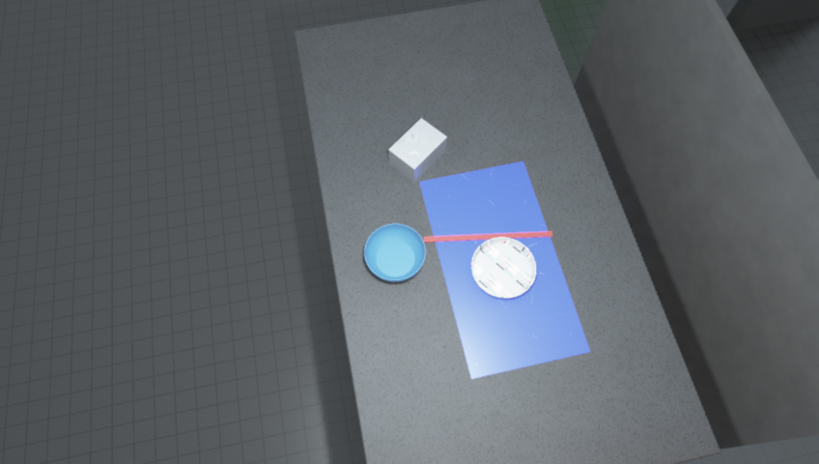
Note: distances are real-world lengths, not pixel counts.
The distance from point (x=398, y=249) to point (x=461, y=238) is 13 cm.
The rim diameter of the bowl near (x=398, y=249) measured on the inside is 12 cm.
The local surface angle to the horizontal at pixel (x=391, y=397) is 0 deg.
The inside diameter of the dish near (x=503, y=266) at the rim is 12 cm.
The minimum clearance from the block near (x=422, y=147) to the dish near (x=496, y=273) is 20 cm.
